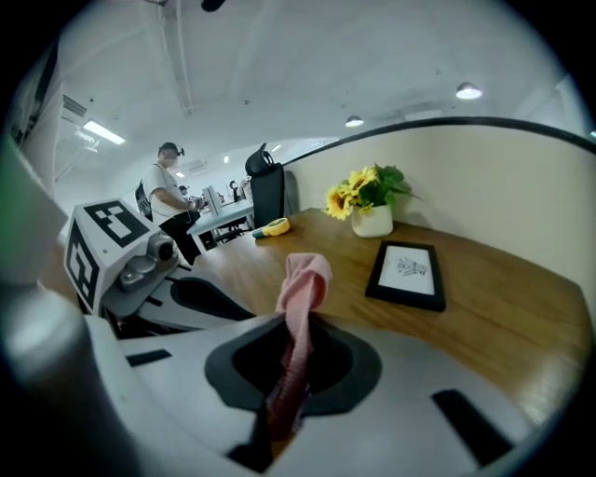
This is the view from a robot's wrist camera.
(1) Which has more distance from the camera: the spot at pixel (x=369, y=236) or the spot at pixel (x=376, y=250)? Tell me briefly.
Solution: I'd go with the spot at pixel (x=369, y=236).
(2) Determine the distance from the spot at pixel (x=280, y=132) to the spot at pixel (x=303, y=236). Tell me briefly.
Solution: I get 416.6 centimetres.
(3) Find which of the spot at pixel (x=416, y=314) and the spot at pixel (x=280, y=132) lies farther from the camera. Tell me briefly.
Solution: The spot at pixel (x=280, y=132) is further.
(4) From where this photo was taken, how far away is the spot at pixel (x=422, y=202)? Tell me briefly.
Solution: It's 29.3 centimetres away.
